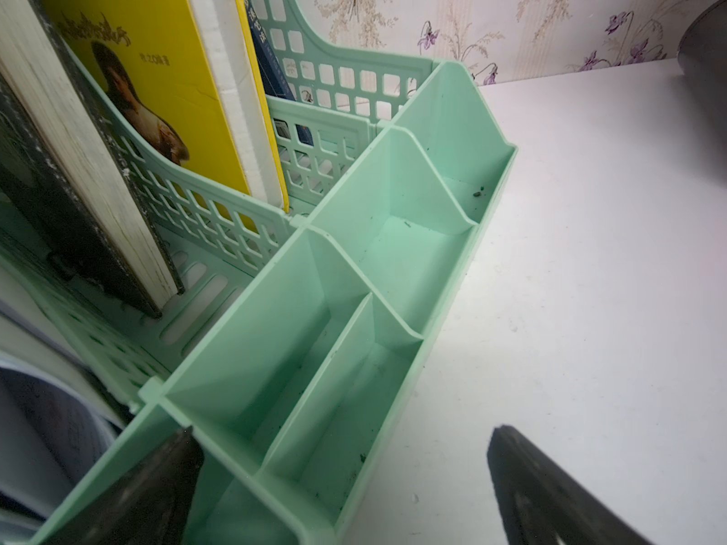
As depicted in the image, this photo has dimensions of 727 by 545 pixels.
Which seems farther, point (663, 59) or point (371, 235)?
point (663, 59)

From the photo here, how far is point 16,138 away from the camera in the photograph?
0.427 feet

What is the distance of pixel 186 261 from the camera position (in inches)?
9.21

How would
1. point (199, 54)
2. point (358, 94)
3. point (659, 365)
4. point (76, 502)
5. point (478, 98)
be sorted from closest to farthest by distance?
point (76, 502)
point (199, 54)
point (659, 365)
point (478, 98)
point (358, 94)

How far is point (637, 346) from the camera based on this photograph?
7.27 inches

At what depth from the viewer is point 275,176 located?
19.3cm

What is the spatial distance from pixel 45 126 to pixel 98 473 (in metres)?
0.14

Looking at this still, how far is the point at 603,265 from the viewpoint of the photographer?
217 mm

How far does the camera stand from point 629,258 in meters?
0.22

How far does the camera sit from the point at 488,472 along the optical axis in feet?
0.51

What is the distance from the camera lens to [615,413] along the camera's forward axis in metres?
0.17

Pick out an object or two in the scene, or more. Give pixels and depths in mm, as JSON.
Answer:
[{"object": "mint-green file rack", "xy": [434, 189], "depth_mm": 185}]

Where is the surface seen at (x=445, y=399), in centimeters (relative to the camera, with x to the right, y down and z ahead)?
(4.5, 6.6, 17.3)

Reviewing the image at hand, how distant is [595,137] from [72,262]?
45.4 cm

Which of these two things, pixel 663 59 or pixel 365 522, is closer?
pixel 365 522

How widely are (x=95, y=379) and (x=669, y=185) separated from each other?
0.38 meters

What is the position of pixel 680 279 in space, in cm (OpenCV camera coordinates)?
(20.2, 0.4, 20.7)

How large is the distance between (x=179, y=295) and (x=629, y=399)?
0.28 meters
